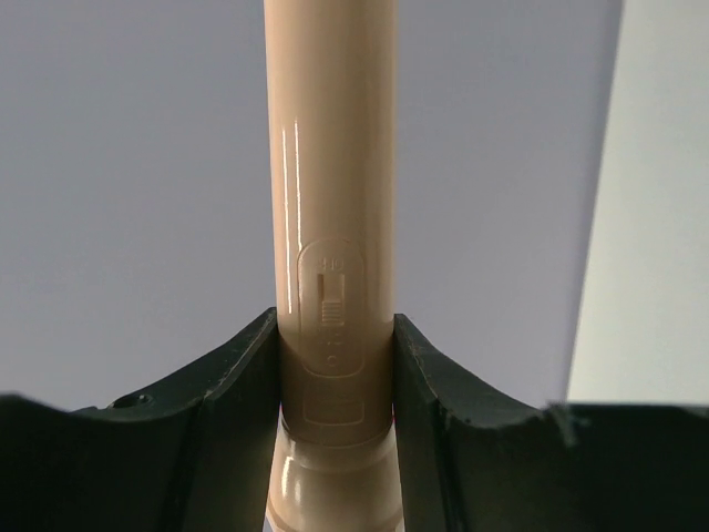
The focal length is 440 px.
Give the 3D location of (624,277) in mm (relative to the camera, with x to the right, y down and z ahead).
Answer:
(333, 8, 528)

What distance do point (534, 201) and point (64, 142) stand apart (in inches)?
23.16

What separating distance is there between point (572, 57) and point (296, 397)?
1.944 ft

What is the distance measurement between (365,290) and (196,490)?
0.061 metres

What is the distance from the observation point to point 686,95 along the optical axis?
430mm

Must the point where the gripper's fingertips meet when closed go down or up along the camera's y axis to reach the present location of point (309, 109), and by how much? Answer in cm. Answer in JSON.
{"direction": "up", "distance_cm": 5.4}

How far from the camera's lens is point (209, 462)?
68mm

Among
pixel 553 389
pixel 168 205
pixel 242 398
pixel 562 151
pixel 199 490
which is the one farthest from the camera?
pixel 553 389

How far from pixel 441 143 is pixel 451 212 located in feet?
0.295

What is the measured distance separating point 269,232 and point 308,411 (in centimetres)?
45.7

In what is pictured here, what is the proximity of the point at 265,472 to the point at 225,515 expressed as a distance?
3.1cm

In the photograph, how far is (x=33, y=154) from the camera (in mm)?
500

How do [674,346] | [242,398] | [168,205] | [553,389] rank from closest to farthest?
[242,398] < [674,346] < [168,205] < [553,389]

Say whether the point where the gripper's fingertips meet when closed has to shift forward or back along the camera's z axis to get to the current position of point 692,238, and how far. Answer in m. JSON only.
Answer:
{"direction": "forward", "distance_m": 0.279}

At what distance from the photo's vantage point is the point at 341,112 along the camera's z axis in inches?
3.94

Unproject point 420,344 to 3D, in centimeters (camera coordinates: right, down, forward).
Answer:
(1.7, 1.9, 11.1)

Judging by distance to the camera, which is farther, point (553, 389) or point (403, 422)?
point (553, 389)

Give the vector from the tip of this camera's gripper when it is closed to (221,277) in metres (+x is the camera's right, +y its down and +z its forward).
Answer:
(-0.165, -0.009, 0.413)

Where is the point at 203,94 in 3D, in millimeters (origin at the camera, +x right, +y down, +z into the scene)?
(-173, -204, 502)

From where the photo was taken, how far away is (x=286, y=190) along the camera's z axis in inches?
4.24

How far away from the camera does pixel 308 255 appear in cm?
10.8

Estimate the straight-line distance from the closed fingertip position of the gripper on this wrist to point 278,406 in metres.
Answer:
0.037

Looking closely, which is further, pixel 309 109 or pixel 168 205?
pixel 168 205

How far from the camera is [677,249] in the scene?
448 mm

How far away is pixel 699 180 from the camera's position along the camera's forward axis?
418 millimetres

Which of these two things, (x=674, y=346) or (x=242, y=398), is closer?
(x=242, y=398)

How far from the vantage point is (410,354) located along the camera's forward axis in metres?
0.103
